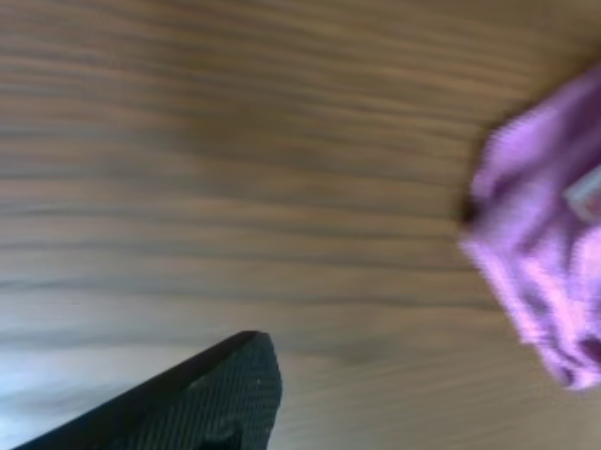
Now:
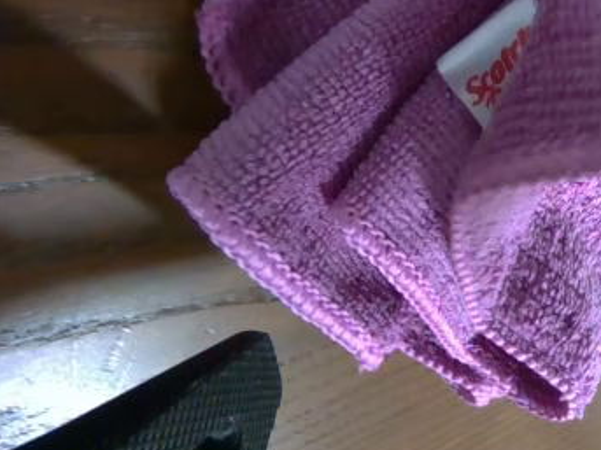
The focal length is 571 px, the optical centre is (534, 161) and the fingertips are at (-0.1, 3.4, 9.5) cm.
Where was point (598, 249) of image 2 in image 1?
out of view
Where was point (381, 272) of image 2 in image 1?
[540, 287]
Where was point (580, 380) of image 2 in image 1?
out of view
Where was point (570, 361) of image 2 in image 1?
out of view
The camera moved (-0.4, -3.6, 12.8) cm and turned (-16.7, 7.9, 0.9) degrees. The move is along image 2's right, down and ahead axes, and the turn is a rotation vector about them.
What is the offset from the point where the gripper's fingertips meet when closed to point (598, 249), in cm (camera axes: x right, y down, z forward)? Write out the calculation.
In image 1: out of view, so can't triangulate
Depth by eye ≈ 13.3 cm
Right of the camera = (x − centre x) × depth ÷ focal length = (598 − 534) × 13.3 ÷ 571 = 1.5 cm
Down from the camera = (y − centre y) × depth ÷ focal length = (249 − 161) × 13.3 ÷ 571 = 2.0 cm
From the fingertips = (right, down, depth) − fingertips = (1.5, 2.0, 13.3) − (-0.1, 3.4, 9.5) = (1.6, -1.4, 3.8) cm
Between the fingers? no
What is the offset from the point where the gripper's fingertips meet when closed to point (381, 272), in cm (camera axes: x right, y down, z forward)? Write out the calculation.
In image 1: (540, 287)
Lens distortion: small
Corrected for the turn = (540, 287) rotated by (16.7, -7.9, -0.9) degrees = (462, 119)
Disparity in y = 119 − 272 = -153 px
Pixels from centre = 119 − 161 = -42 px
Depth = (focal length × move down − pixels from centre × move ahead) ÷ disparity = (571 × (-3.6) − (-42) × 12.8) ÷ (-153) = (-2055.6 − (-537.6)) ÷ (-153) = -1518 ÷ (-153) = 9.9 cm
Right of the camera = (x − centre x) × depth ÷ focal length = (381 − 534) × 9.9 ÷ 571 = -2.7 cm
Down from the camera = (y − centre y) × depth ÷ focal length = (272 − 161) × 9.9 ÷ 571 = 1.9 cm
From the fingertips = (right, down, depth) − fingertips = (-2.7, 1.9, 9.9) − (-0.1, 3.4, 9.5) = (-2.6, -1.5, 0.4) cm
Between the fingers? maybe
